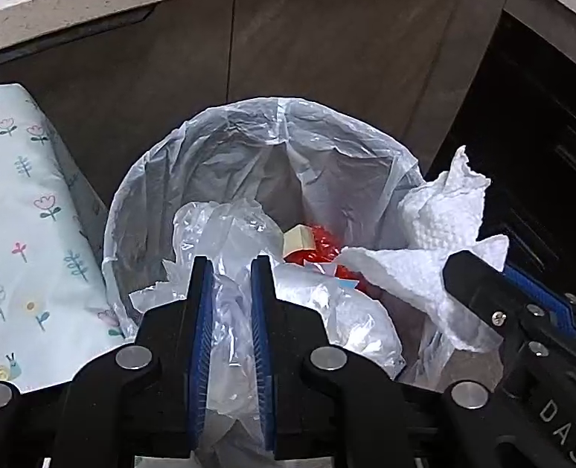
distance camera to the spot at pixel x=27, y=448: 6.2 cm
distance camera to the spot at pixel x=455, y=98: 88.9 cm
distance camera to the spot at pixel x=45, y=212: 27.3 cm
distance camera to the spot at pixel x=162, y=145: 30.9 cm
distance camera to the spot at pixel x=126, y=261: 29.3 cm
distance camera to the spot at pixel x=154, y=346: 8.6 cm
